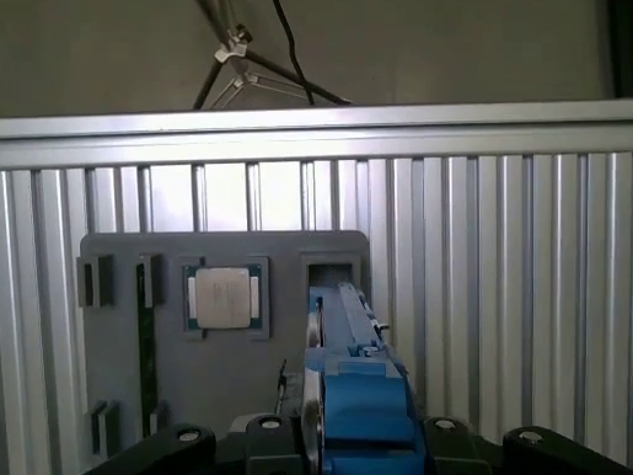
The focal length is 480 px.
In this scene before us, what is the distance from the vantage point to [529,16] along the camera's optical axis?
1126 mm

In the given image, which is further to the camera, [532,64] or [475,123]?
[532,64]

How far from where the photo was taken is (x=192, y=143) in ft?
1.137

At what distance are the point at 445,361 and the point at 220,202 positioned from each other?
203 mm

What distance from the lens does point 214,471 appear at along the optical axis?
0.093 meters

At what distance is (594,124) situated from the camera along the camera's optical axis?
0.352 m

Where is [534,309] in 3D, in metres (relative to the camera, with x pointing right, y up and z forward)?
(0.160, -0.053, 0.356)

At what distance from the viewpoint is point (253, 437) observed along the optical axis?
95 mm

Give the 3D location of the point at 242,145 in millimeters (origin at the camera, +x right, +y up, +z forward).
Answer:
(-53, 66, 347)

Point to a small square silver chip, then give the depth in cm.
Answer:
(226, 298), 33.1 cm

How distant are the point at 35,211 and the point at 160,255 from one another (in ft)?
0.332

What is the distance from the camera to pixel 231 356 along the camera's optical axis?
0.346 meters

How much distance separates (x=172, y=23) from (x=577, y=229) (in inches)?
41.42

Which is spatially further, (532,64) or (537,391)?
(532,64)

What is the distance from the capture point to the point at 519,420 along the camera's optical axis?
36.0 cm

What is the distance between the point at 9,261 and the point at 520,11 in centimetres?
118.1

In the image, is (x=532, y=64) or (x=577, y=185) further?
(x=532, y=64)

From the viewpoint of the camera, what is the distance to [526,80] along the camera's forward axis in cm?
112.6
